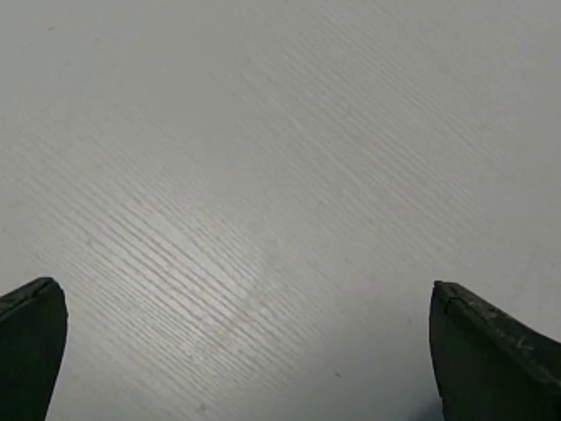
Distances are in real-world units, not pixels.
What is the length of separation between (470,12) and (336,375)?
0.251m

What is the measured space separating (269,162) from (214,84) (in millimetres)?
53

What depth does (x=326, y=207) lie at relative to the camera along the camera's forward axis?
366 millimetres

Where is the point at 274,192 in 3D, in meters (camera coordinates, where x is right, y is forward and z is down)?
(-0.003, 0.358, -0.009)

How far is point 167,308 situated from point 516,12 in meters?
0.306

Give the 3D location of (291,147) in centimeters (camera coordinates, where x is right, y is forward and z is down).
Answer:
(0.6, 36.7, -3.5)

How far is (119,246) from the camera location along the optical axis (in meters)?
0.324

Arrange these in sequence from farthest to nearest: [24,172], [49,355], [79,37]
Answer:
[79,37], [24,172], [49,355]

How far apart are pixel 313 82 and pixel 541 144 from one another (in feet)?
0.523

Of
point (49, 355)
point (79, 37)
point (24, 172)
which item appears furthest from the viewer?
point (79, 37)

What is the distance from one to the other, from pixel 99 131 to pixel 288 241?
0.114 m

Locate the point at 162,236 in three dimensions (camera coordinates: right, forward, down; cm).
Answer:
(-6.0, 33.2, 1.3)

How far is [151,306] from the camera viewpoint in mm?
322

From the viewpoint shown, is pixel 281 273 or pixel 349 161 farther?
pixel 349 161

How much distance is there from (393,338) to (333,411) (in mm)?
53

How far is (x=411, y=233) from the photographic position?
0.379m

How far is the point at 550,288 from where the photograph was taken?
402 mm

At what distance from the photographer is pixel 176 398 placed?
1.036 ft

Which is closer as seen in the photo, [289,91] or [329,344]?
[329,344]

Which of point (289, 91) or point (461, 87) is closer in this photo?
point (289, 91)

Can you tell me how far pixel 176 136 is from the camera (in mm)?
347

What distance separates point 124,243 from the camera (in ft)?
1.068

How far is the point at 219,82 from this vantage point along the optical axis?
0.363m
